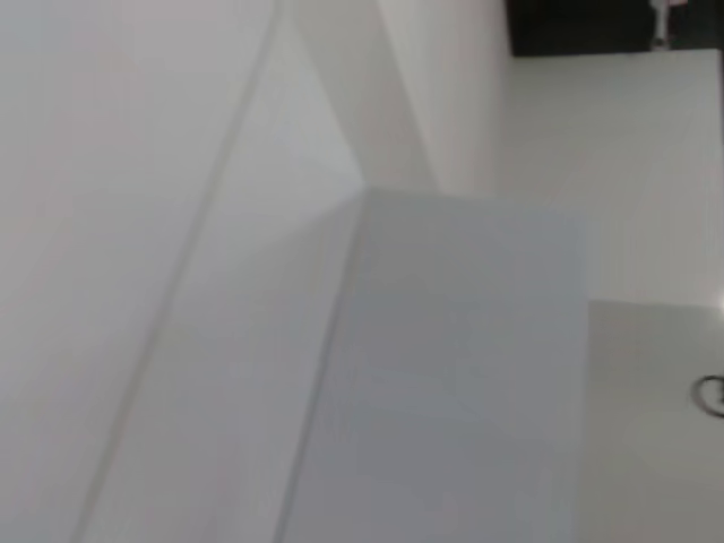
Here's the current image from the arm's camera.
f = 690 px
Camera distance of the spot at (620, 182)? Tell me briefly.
About 223.7 centimeters from the camera.
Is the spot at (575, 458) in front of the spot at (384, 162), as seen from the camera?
Yes.
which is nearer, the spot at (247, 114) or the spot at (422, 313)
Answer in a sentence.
That's the spot at (247, 114).
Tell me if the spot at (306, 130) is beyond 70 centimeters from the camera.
Yes.
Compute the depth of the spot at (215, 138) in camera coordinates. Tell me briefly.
76.9 centimeters, roughly.
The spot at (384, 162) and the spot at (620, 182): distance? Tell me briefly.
Just about 121.5 centimeters.
